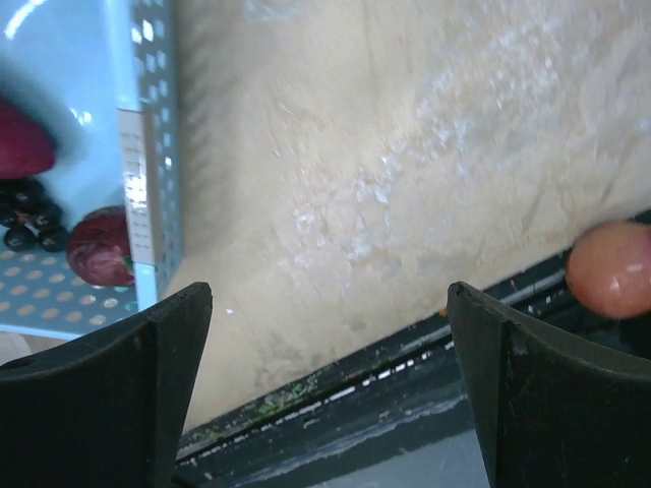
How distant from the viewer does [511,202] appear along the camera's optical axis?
0.272 metres

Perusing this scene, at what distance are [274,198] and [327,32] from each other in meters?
0.109

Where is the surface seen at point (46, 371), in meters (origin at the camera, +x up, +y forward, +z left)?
(-0.021, 0.069, 0.050)

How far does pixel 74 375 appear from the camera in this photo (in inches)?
2.81

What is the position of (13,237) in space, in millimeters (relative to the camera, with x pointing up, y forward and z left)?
(8, 271, 219)

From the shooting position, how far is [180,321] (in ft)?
0.394

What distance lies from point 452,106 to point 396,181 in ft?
0.189

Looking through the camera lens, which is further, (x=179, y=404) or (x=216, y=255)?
(x=216, y=255)

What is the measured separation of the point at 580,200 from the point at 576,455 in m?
0.243

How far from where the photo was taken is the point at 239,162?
0.265 meters

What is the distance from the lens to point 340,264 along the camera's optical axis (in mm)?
304

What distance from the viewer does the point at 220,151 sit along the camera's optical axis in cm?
26.1

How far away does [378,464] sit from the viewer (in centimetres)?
43.1

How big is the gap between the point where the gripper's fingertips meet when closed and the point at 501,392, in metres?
0.068

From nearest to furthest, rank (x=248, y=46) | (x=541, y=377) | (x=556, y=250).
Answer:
(x=541, y=377), (x=248, y=46), (x=556, y=250)

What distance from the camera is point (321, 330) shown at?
1.118 ft

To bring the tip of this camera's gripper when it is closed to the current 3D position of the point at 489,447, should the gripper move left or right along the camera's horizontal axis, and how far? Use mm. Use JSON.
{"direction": "right", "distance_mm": 46}

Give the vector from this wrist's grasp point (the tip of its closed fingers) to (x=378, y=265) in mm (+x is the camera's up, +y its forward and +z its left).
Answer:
(3, 154, -36)

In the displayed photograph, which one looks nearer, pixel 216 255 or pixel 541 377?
pixel 541 377

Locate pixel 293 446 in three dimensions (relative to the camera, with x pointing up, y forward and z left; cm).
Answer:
(-21.1, 42.4, 4.1)

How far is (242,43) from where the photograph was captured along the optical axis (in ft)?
0.746

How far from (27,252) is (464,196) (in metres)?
0.315

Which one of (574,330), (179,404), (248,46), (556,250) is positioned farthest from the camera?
(574,330)

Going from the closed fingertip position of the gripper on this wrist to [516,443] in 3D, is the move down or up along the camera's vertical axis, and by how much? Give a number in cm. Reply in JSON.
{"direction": "down", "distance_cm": 3.2}

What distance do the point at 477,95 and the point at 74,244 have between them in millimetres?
258

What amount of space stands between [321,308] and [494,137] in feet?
0.591

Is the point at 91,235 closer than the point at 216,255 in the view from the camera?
Yes
